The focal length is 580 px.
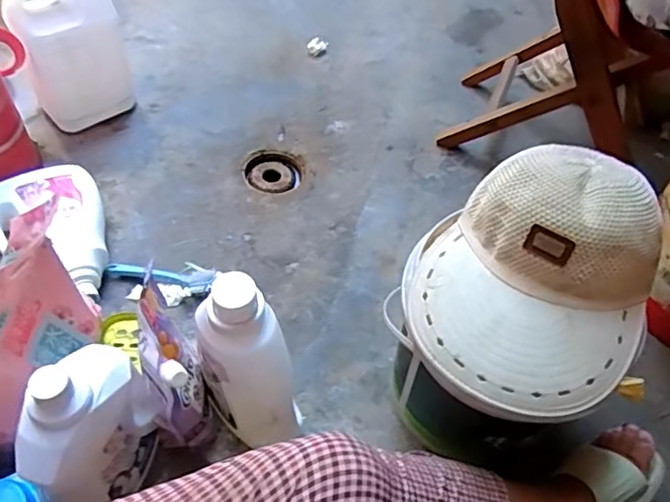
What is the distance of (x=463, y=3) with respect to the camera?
147.6 centimetres

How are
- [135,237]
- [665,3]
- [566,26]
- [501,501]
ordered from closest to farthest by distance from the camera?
[501,501], [665,3], [566,26], [135,237]

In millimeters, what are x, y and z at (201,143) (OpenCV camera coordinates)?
(-268, -216, 1175)

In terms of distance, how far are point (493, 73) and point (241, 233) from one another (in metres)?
0.630

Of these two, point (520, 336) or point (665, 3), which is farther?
point (665, 3)

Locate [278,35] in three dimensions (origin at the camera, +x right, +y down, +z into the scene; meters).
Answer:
(-0.139, -0.532, 1.444)

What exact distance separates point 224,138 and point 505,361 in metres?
0.828

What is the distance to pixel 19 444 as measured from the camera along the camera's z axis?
1.763 ft

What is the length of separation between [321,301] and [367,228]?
6.69 inches

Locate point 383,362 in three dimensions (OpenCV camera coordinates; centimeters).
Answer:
(7.3, 16.6, 85.1)

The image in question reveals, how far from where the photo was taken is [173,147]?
3.825 ft

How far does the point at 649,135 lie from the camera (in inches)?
47.06

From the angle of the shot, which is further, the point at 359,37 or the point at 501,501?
the point at 359,37

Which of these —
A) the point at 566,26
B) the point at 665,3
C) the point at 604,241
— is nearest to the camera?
the point at 604,241

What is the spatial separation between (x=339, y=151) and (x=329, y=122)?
97mm

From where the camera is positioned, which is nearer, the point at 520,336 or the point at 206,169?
the point at 520,336

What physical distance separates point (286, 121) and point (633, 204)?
0.841 m

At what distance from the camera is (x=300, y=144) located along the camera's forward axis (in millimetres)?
1205

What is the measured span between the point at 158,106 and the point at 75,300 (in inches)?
24.77

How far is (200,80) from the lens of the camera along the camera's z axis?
1.296 meters

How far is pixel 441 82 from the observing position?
125.9 cm

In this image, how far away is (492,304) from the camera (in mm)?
568

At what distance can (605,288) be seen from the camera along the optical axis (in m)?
0.561
